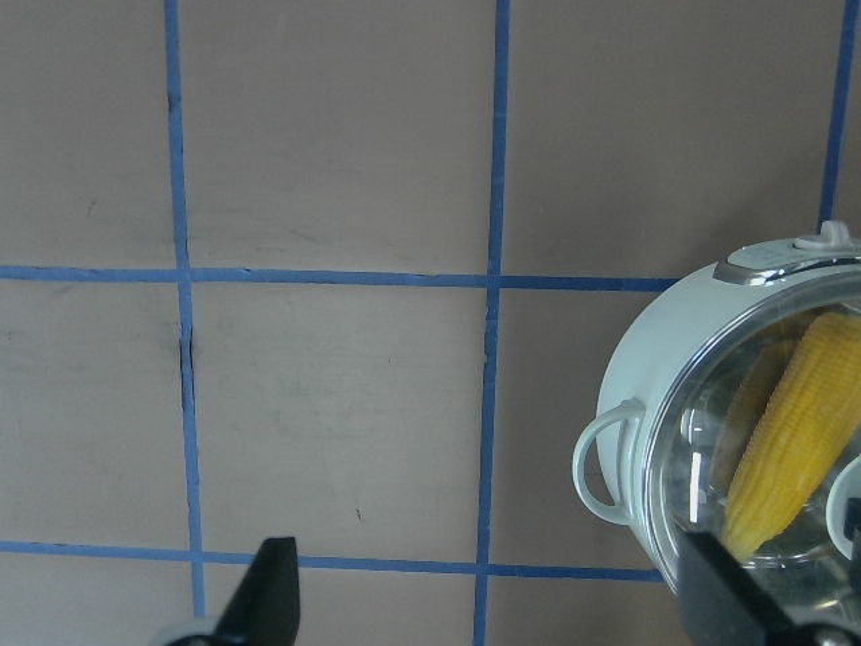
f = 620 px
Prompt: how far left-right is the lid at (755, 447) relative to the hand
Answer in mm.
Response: right 200 millimeters

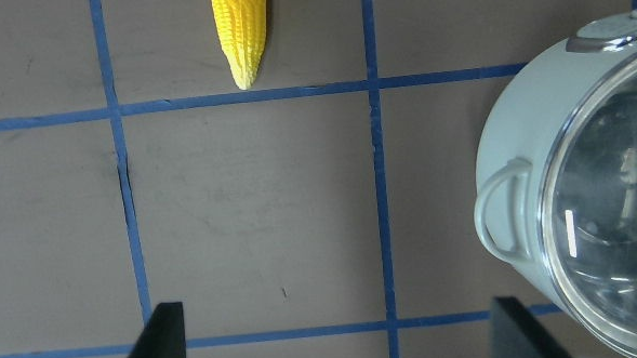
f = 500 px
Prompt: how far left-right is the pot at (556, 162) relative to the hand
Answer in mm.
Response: right 159 millimeters

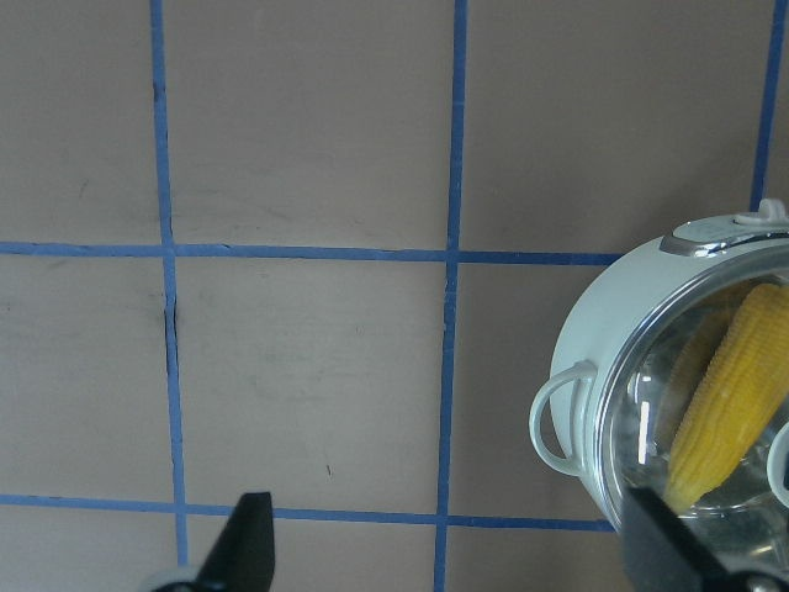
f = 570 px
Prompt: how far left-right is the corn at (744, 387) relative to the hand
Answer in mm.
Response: right 222 millimeters

